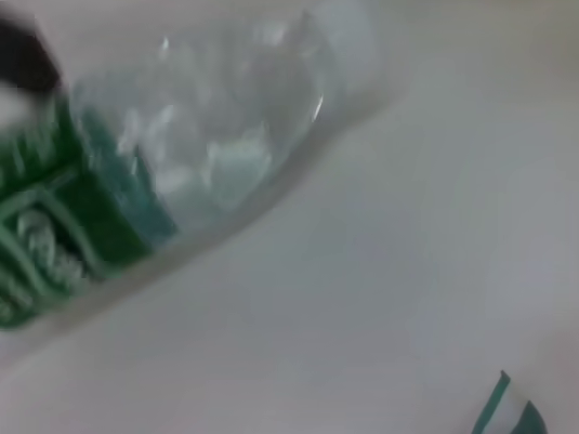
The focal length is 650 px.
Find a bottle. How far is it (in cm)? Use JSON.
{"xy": [155, 149], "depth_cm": 20.8}
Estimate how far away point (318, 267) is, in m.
0.239
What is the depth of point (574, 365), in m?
0.219
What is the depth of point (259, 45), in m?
0.218
